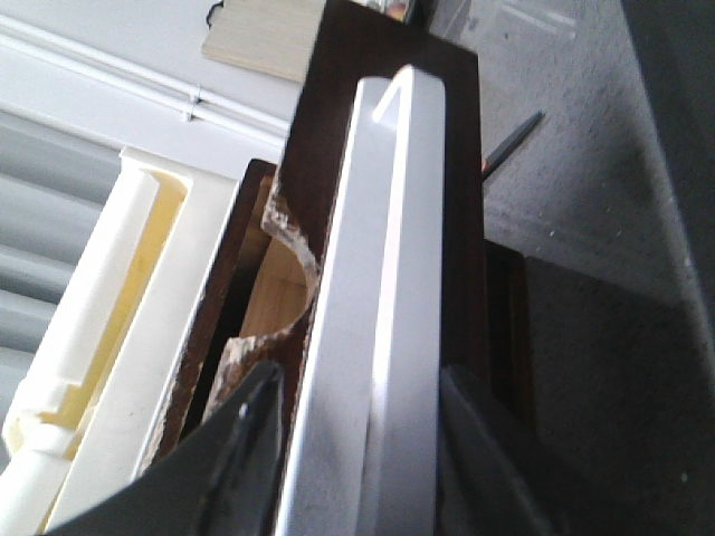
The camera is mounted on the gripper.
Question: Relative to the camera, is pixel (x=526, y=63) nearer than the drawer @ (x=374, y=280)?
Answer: No

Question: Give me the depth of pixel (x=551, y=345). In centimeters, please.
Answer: 33.9 centimeters

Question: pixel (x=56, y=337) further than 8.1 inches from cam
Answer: Yes

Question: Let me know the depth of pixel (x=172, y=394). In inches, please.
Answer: 10.3 inches

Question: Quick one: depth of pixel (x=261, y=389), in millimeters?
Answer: 97 millimeters

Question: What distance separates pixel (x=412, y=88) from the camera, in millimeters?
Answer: 149 millimeters

